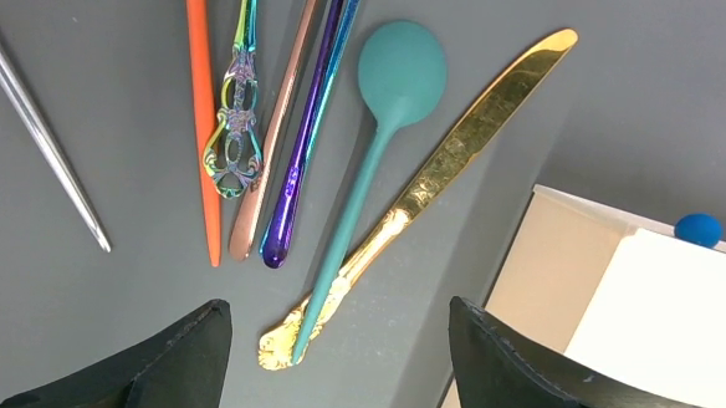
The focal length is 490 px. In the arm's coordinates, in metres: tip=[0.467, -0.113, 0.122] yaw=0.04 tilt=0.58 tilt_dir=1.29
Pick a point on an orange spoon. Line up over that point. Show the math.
Orange spoon: at (199, 59)
Going straight down, the gripper lands at: (299, 224)
Offset right in the image ≈ -0.040 m
Offset up in the image ≈ 0.077 m
Image right, in the arm's axes = (cos(yaw), sin(yaw)) = (cos(0.04), sin(0.04)) = (0.999, 0.040)
Image up, in the arm's axes = (-sin(yaw), cos(yaw)) = (-0.040, 0.999)
Move = offset right × image right + offset up × image up = -0.040 × (0.999, 0.040) + 0.077 × (-0.040, 0.999) = (-0.043, 0.075) m
Goal = tip + move = (0.467, -0.113) + (-0.043, 0.075) = (0.424, -0.038) m
Distance to move = √((-0.043)² + 0.075²) = 0.086 m
Lined up before the move (within 0.02 m)? 0.086 ≥ 0.02, so no
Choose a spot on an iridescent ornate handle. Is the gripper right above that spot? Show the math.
Iridescent ornate handle: at (233, 171)
Going straight down, the gripper lands at: (299, 224)
Offset right in the image ≈ -0.030 m
Offset up in the image ≈ 0.030 m
Image right, in the arm's axes = (cos(yaw), sin(yaw)) = (cos(0.04), sin(0.04)) = (0.999, 0.040)
Image up, in the arm's axes = (-sin(yaw), cos(yaw)) = (-0.040, 0.999)
Move = offset right × image right + offset up × image up = -0.030 × (0.999, 0.040) + 0.030 × (-0.040, 0.999) = (-0.031, 0.029) m
Goal = tip + move = (0.467, -0.113) + (-0.031, 0.029) = (0.436, -0.084) m
Distance to move = √((-0.031)² + 0.029²) = 0.042 m
Lined up (within 0.02 m)? 0.042 ≥ 0.02, so no
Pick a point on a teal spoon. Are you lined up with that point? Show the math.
Teal spoon: at (400, 62)
Going straight down, the gripper lands at: (299, 224)
Offset right in the image ≈ 0.045 m
Offset up in the image ≈ 0.075 m
Image right, in the arm's axes = (cos(yaw), sin(yaw)) = (cos(0.04), sin(0.04)) = (0.999, 0.040)
Image up, in the arm's axes = (-sin(yaw), cos(yaw)) = (-0.040, 0.999)
Move = offset right × image right + offset up × image up = 0.045 × (0.999, 0.040) + 0.075 × (-0.040, 0.999) = (0.042, 0.077) m
Goal = tip + move = (0.467, -0.113) + (0.042, 0.077) = (0.509, -0.036) m
Distance to move = √(0.042² + 0.077²) = 0.088 m
Lined up (within 0.02 m)? 0.088 ≥ 0.02, so no
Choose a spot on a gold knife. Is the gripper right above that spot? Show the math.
Gold knife: at (511, 87)
Going straight down, the gripper lands at: (299, 224)
Offset right in the image ≈ 0.104 m
Offset up in the image ≈ 0.064 m
Image right, in the arm's axes = (cos(yaw), sin(yaw)) = (cos(0.04), sin(0.04)) = (0.999, 0.040)
Image up, in the arm's axes = (-sin(yaw), cos(yaw)) = (-0.040, 0.999)
Move = offset right × image right + offset up × image up = 0.104 × (0.999, 0.040) + 0.064 × (-0.040, 0.999) = (0.101, 0.068) m
Goal = tip + move = (0.467, -0.113) + (0.101, 0.068) = (0.568, -0.045) m
Distance to move = √(0.101² + 0.068²) = 0.122 m
Lined up (within 0.02 m)? 0.122 ≥ 0.02, so no
